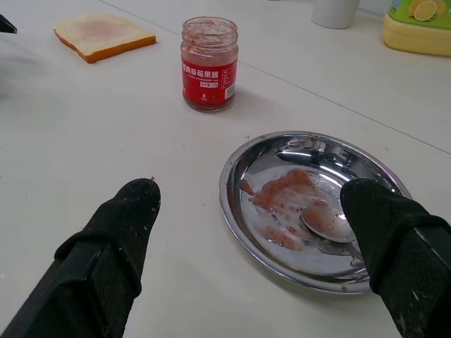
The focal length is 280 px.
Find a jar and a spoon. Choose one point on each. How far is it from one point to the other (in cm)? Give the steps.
Jar: at (208, 45), depth ≈ 25.6 cm
Spoon: at (326, 221), depth ≈ 21.3 cm
Gap across the image ≈ 18.0 cm
Depth gap = 25.6 − 21.3 = 4.3 cm
Total distance = √(gap across the image² + depth gap²) = √(18.0² + 4.3²) = 18.5 cm
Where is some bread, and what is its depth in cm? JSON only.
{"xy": [97, 35], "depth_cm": 40.8}
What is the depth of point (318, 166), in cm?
25.1
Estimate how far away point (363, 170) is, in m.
0.234
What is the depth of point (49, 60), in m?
0.365
